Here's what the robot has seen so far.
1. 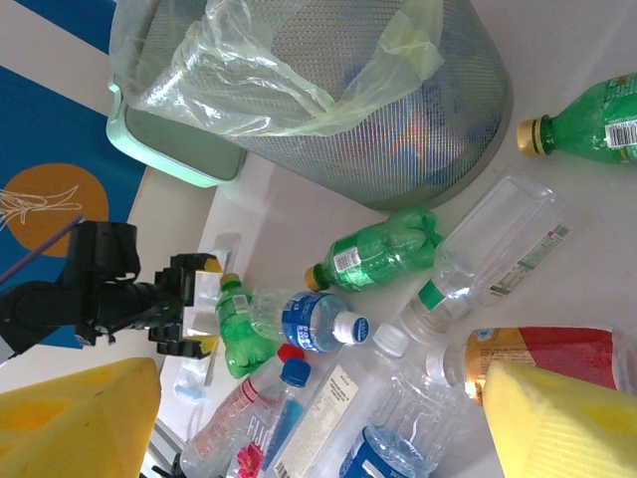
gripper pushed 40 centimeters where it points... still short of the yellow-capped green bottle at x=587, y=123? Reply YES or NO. NO
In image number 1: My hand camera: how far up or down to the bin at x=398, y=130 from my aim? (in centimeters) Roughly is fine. 1 centimeter up
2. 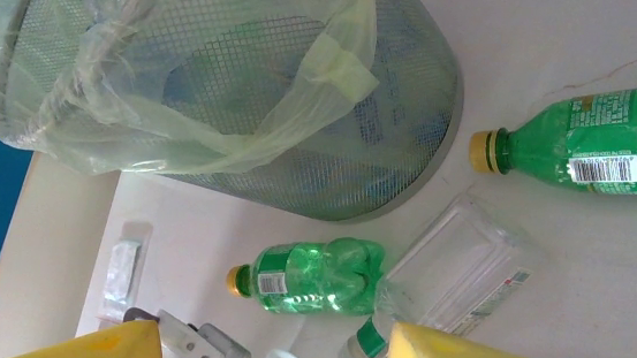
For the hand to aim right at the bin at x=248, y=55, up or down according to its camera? Up
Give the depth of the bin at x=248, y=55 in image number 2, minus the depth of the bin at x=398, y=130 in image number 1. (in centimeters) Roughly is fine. -10 centimeters
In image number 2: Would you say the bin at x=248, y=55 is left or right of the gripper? Left
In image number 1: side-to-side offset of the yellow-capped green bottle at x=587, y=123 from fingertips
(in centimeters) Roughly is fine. 19 centimeters right
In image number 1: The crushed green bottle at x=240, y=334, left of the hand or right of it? Left
